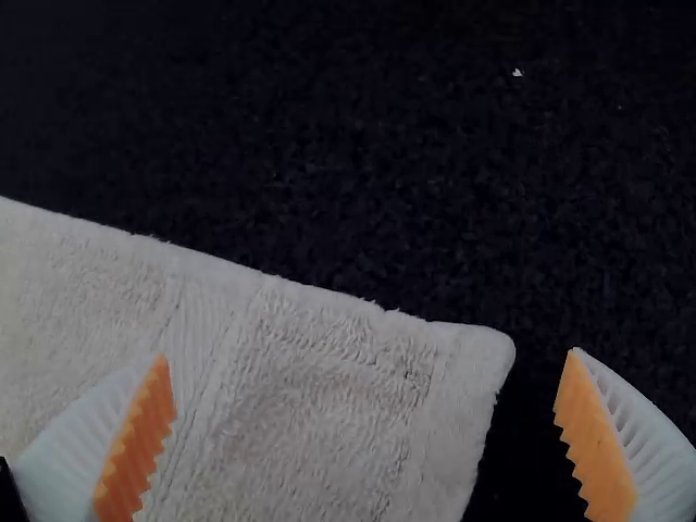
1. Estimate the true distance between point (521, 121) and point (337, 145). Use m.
0.047 m
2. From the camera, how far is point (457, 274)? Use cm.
13.4 cm
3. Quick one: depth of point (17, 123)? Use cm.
18.1 cm
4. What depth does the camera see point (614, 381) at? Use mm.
105 mm
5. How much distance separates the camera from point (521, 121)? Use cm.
14.3 cm
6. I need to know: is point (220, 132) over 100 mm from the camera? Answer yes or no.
yes
